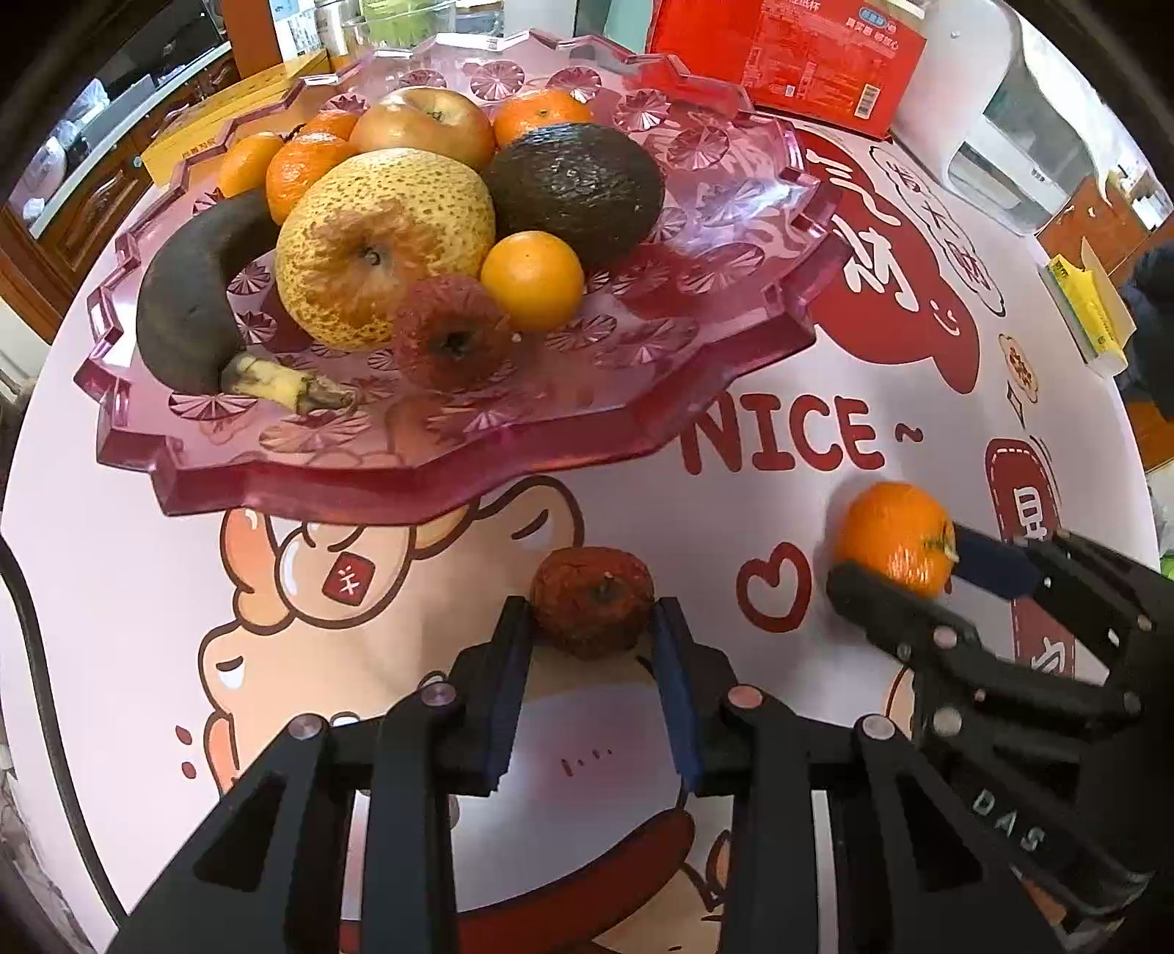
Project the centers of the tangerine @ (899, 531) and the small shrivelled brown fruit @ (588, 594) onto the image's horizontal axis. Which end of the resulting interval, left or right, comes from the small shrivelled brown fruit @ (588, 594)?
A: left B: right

A

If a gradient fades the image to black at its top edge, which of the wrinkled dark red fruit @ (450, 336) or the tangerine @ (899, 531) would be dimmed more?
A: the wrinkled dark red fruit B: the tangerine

A

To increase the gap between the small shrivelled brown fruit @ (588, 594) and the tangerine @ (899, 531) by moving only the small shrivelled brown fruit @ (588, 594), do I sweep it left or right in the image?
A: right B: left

B

